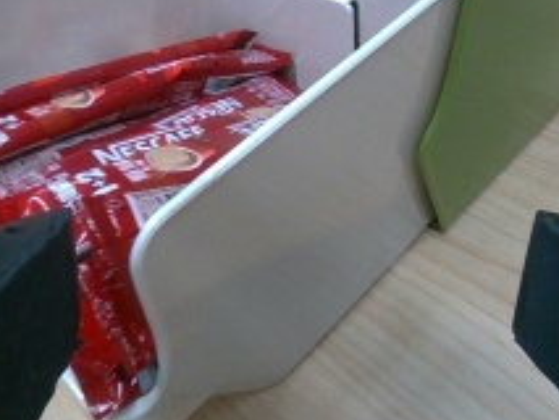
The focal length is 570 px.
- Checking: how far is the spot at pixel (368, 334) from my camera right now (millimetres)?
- 206 millimetres.
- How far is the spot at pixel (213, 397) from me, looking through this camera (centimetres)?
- 19.3 centimetres.
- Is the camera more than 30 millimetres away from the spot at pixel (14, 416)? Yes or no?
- Yes.
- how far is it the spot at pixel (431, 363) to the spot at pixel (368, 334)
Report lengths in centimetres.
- 2.3 centimetres.
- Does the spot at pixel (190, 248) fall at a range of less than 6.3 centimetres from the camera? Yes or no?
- No.
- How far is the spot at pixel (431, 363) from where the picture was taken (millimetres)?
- 197 millimetres.
